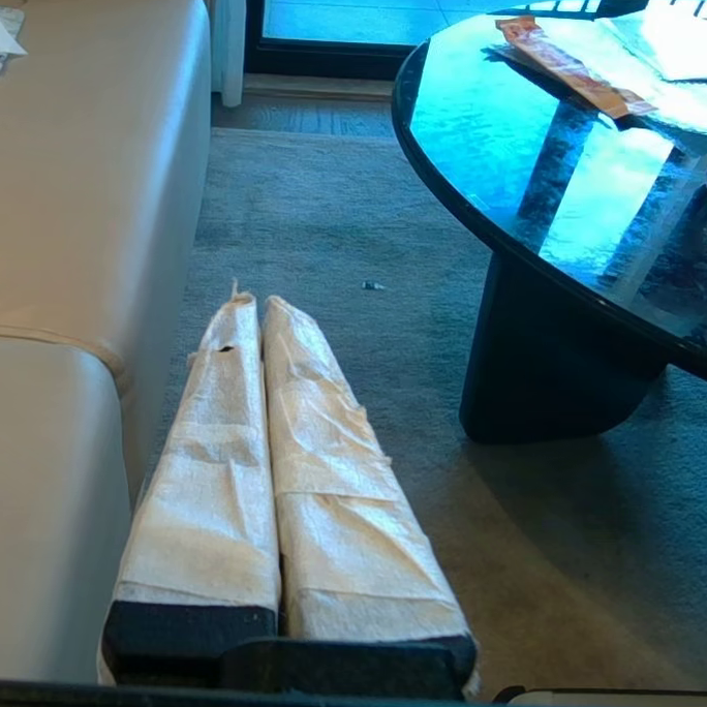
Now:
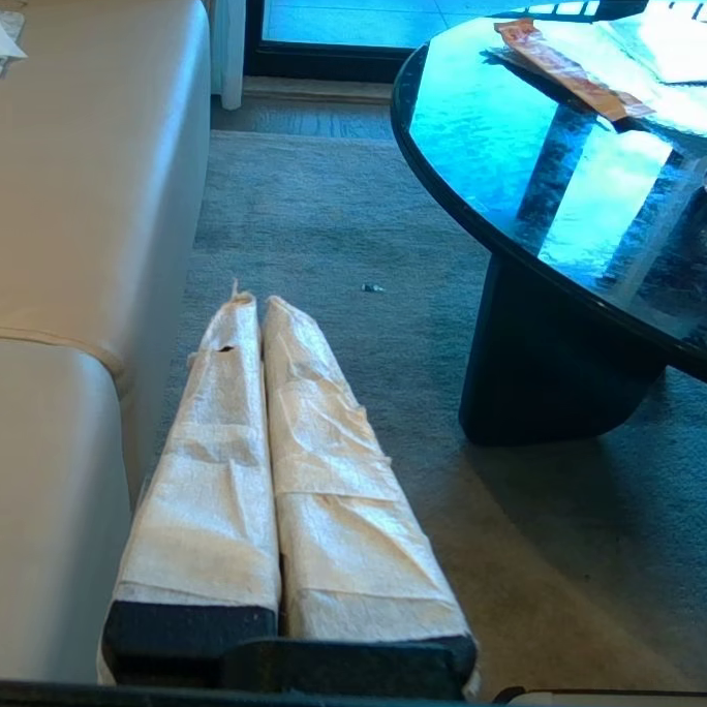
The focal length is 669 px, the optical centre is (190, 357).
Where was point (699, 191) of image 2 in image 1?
[701, 189]
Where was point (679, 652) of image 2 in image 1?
[679, 651]
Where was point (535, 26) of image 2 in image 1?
[537, 23]
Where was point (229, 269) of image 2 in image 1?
[230, 267]
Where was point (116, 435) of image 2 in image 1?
[116, 434]
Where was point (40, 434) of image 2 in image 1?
[40, 433]
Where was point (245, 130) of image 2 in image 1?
[245, 128]
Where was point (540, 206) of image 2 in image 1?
[541, 204]
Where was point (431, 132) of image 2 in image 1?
[432, 130]
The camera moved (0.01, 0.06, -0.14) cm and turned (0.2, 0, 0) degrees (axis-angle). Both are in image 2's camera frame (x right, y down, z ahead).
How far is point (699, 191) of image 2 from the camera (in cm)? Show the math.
In image 1: (701, 189)
Lens distortion: too large to triangulate
Depth: about 61.5 cm
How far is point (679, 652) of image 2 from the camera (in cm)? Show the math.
In image 1: (679, 651)
Lens distortion: too large to triangulate
Depth: about 74.4 cm
